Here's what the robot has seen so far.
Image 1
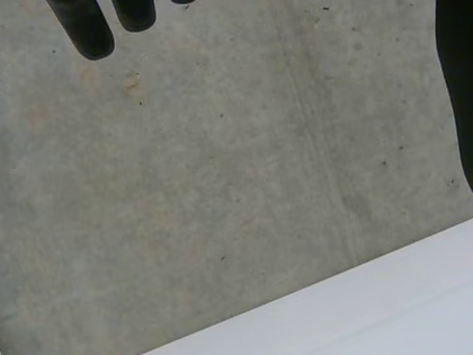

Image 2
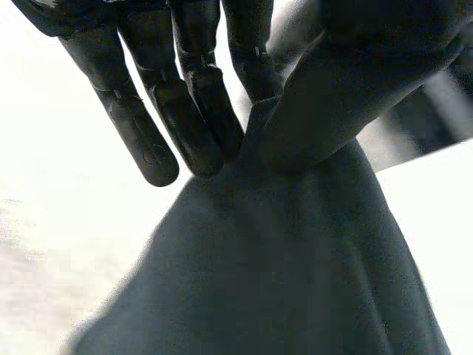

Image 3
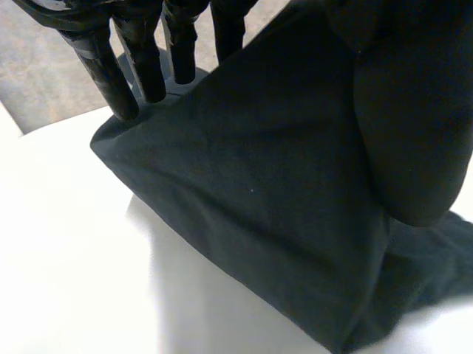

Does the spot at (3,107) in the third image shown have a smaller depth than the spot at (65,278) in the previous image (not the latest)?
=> No
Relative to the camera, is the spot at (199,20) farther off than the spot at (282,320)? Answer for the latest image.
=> Yes
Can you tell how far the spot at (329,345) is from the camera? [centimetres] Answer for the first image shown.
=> 59.2
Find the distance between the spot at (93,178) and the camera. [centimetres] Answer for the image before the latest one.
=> 63.7
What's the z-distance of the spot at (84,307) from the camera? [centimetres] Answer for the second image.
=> 55.1
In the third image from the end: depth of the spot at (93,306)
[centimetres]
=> 71.2
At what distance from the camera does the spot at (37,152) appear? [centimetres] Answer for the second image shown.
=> 59.5
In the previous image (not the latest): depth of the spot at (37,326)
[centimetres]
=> 50.5
